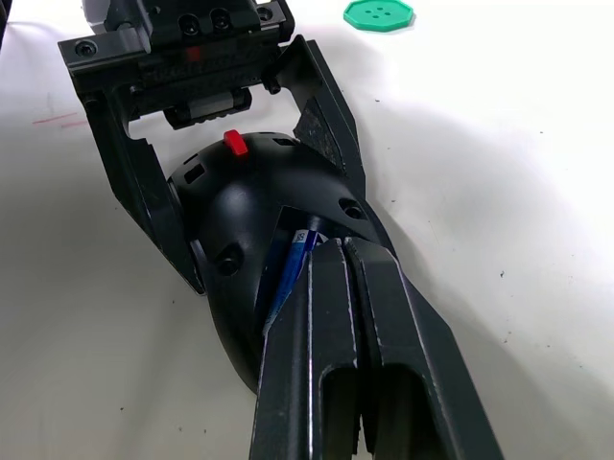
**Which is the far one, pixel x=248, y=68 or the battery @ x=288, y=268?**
pixel x=248, y=68

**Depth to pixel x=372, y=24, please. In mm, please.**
approx. 254mm

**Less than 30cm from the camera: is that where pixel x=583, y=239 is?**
yep

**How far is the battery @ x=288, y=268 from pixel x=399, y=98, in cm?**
approx. 13.6cm

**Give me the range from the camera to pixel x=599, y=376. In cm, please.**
approx. 10.9cm

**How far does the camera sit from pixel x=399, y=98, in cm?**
approx. 20.3cm

